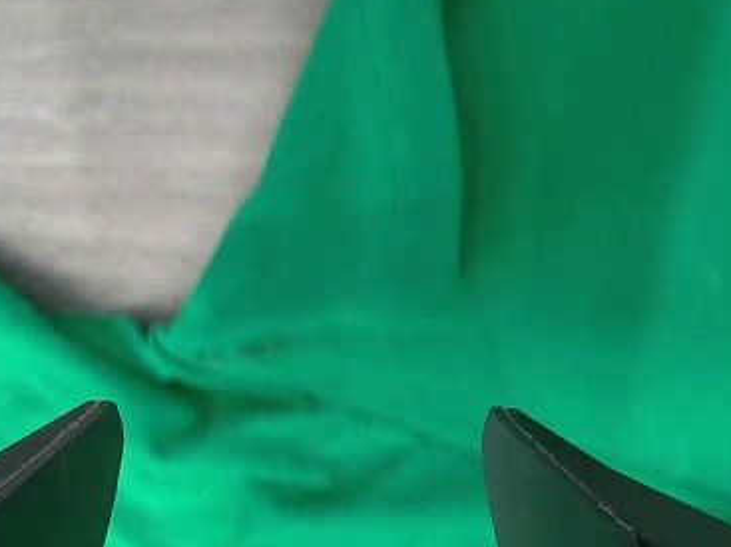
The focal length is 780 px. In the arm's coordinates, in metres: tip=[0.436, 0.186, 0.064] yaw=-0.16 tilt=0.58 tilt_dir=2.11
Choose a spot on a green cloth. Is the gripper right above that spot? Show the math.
Green cloth: pixel (608, 172)
Spot straight below the gripper: (374, 325)
Error right in the picture ≈ 0.047 m
Error up in the picture ≈ 0.043 m
Picture right, in the arm's axes = (cos(yaw), sin(yaw)) = (cos(-0.16), sin(-0.16)) = (0.987, -0.159)
Picture up, in the arm's axes = (-sin(yaw), cos(yaw)) = (0.159, 0.987)
Move = error right × picture right + error up × picture up = 0.047 × (0.987, -0.159) + 0.043 × (0.159, 0.987) = (0.053, 0.035) m
New position = tip + move = (0.436, 0.186) + (0.053, 0.035) = (0.489, 0.221) m
Distance to move = √(0.053² + 0.035²) = 0.064 m
Lined up (within 0.02 m)? 0.064 ≥ 0.02, so no
